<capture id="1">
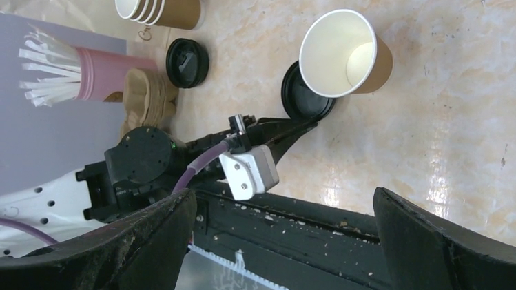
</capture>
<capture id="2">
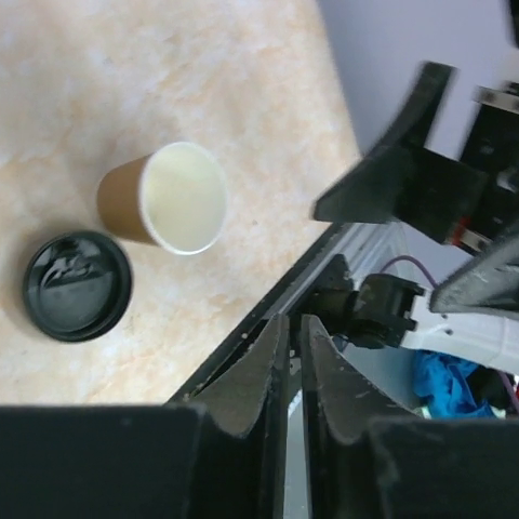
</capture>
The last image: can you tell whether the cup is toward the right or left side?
Left
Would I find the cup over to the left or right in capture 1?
Right
